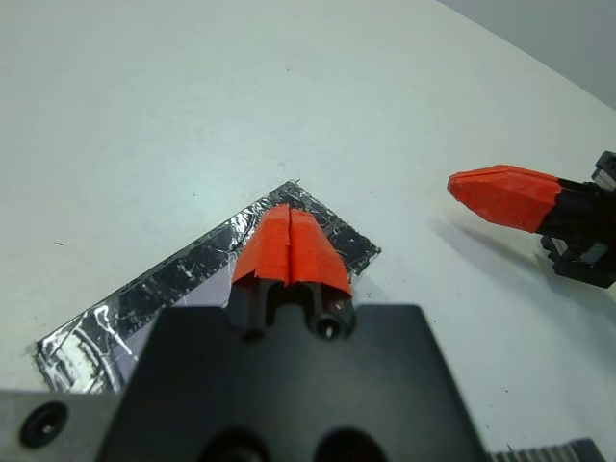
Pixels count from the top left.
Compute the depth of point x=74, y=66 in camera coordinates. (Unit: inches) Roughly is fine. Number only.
8
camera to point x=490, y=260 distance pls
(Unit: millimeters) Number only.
185
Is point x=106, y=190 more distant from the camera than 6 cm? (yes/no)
Yes
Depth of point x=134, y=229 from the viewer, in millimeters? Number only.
138
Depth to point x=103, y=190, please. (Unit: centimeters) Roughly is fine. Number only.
15
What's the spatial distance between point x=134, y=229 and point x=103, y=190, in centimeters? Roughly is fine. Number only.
3
